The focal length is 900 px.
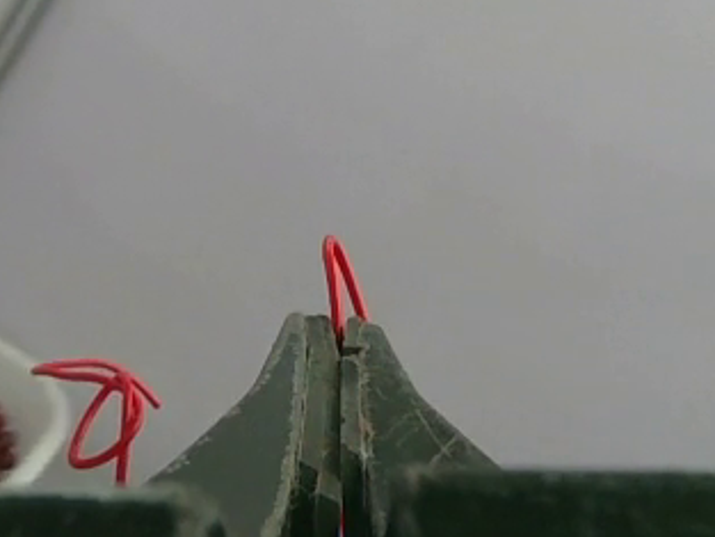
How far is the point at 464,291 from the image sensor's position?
85.4 cm

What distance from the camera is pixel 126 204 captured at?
943mm

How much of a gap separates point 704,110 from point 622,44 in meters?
0.091

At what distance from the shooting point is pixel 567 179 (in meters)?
0.808

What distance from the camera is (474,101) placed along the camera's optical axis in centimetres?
81.9

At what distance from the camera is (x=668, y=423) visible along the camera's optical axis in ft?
2.691

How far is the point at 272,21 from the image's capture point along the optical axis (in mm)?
861

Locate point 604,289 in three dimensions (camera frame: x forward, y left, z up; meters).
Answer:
(0.816, -0.224, -0.018)

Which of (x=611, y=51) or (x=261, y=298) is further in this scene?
(x=261, y=298)

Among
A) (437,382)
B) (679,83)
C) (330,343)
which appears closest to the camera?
(330,343)

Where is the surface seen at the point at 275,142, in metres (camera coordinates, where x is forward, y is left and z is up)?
(0.883, 0.081, 0.125)

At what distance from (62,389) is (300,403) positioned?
0.950 meters

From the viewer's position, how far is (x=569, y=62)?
788mm

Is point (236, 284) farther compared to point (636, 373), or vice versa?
point (236, 284)

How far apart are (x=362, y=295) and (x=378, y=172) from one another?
0.122 m

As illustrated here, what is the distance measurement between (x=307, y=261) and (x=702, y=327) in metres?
0.373

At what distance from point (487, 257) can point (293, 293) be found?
0.200 m

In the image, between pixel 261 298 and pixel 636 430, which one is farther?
pixel 261 298

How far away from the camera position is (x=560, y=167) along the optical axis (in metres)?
0.807

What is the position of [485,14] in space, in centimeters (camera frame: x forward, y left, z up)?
(80.2, -11.6, 23.0)

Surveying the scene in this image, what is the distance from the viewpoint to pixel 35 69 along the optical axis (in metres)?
0.947

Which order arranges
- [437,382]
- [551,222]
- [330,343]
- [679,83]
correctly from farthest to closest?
[437,382] > [551,222] > [679,83] > [330,343]

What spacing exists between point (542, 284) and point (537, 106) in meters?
0.163
